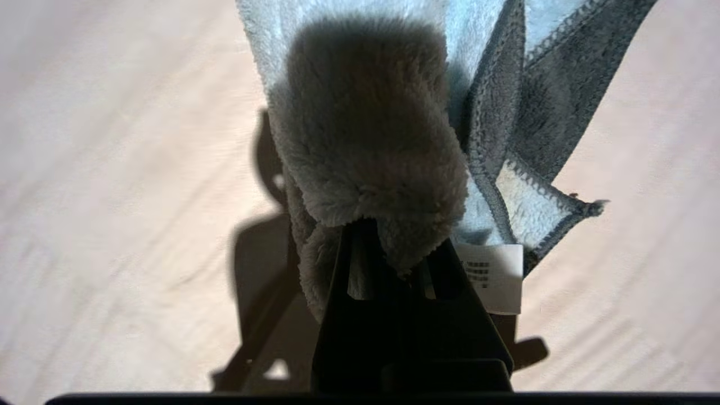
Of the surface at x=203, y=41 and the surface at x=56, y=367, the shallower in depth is the surface at x=203, y=41.
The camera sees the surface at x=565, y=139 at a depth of 142 mm.
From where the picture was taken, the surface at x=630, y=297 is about 155 mm away.
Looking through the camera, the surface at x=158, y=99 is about 145 mm away.
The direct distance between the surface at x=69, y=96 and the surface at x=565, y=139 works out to 199 mm.
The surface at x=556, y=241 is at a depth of 148 mm.
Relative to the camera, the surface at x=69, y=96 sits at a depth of 145 mm.
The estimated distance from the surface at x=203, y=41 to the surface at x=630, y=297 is 207 mm.
